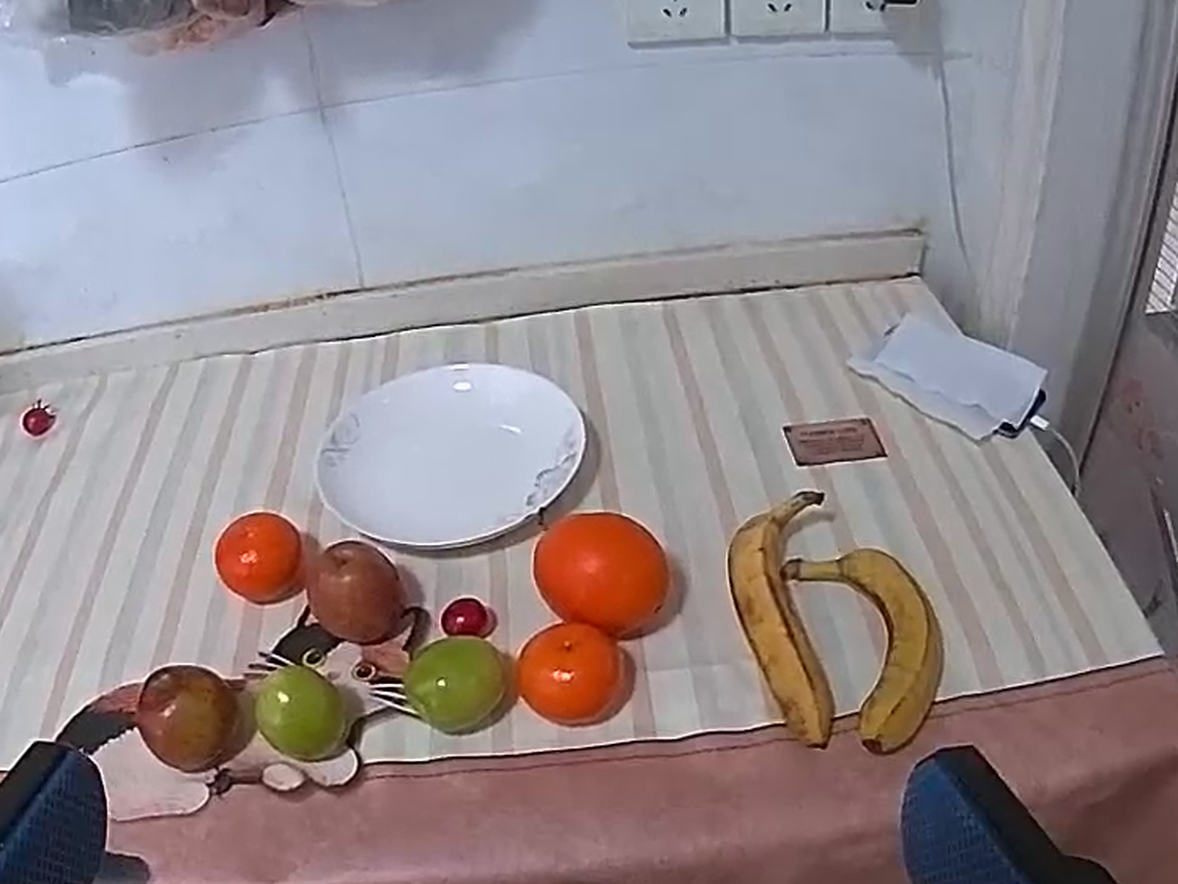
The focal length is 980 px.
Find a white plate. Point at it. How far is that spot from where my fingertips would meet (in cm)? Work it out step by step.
Where the fingertips would meet: pixel (507, 742), depth ≈ 12.9 cm
White plate: pixel (449, 453), depth ≈ 77.9 cm
Forward = object depth − fingertip depth = 77.9 − 12.9 = 65.0 cm
Right of the fingertips ≈ -4.1 cm
Down from the fingertips ≈ -5.4 cm
Distance = √(forward² + right² + down²) = √(65.0² + (-4.1)² + (-5.4)²) = 65.4 cm
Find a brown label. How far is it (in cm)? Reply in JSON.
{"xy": [852, 438], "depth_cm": 73.7}
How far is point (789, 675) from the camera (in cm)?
55.2
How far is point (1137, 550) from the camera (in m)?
0.773
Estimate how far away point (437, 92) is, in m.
0.787
